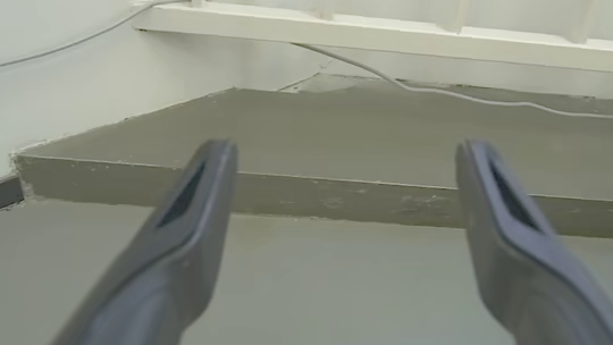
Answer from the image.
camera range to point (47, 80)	0.756 m.
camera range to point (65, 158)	0.792 m.
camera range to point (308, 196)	0.818 m.
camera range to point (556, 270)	0.080 m.
